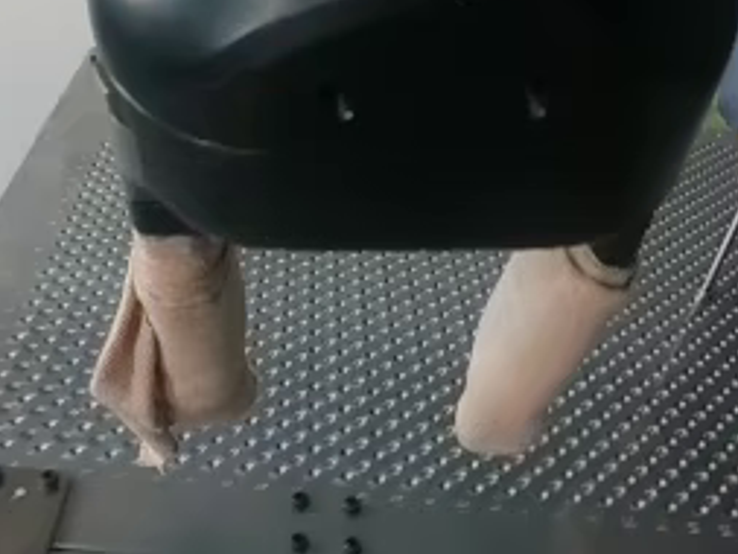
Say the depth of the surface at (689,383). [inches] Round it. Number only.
26
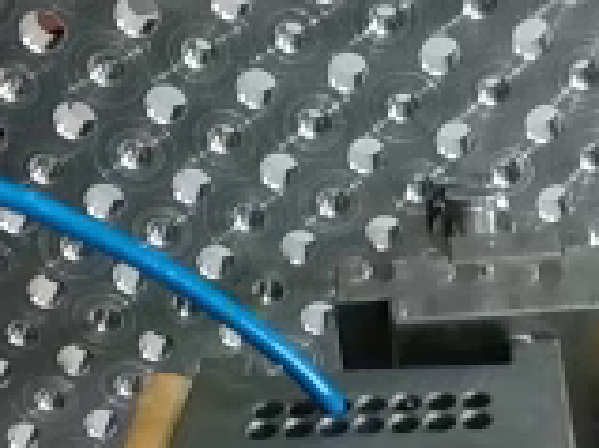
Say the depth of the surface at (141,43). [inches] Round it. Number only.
10
